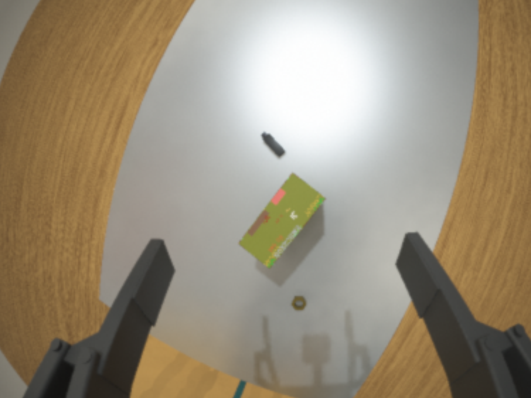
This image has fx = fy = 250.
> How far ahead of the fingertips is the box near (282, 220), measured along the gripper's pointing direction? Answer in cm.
13.3 cm
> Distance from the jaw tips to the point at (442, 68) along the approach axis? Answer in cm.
29.5 cm
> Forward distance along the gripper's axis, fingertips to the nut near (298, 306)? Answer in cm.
13.8 cm
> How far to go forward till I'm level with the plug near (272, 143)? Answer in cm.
25.4 cm
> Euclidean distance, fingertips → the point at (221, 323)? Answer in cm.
32.8 cm
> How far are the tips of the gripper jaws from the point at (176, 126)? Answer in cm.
34.3 cm
